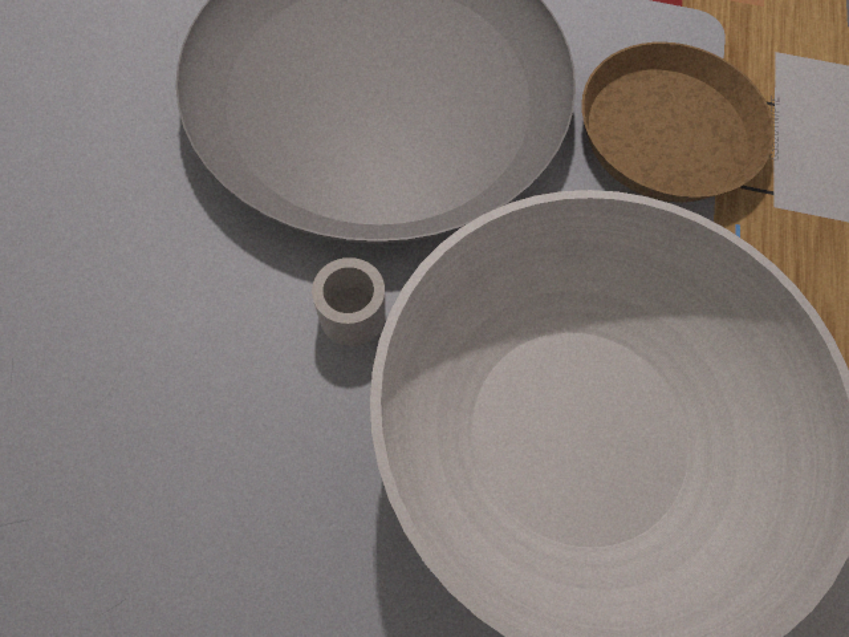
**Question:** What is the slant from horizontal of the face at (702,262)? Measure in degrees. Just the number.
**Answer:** 71

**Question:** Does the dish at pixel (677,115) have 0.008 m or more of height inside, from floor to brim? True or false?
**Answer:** true

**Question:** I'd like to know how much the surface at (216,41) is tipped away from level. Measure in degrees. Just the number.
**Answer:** 39

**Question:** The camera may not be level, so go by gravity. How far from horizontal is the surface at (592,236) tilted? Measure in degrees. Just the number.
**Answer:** 64

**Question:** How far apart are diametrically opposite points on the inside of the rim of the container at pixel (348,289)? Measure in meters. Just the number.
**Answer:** 0.022

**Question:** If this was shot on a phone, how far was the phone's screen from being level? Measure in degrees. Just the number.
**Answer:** 23

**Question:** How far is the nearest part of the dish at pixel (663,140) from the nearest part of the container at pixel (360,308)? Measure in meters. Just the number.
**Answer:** 0.135

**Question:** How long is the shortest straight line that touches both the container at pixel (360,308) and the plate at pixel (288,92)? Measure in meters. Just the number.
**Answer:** 0.012

